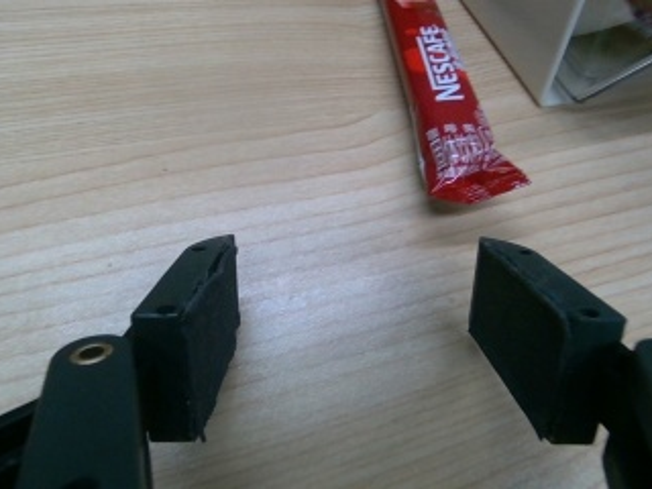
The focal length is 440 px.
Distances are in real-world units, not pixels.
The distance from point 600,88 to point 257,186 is twelve centimetres.
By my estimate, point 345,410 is ten centimetres from the camera.
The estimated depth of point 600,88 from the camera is fifteen centimetres.
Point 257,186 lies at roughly thirteen centimetres from the camera.
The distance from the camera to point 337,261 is twelve centimetres.
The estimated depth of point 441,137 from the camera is thirteen centimetres.
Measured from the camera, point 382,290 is twelve centimetres away.
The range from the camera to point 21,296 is ten centimetres.
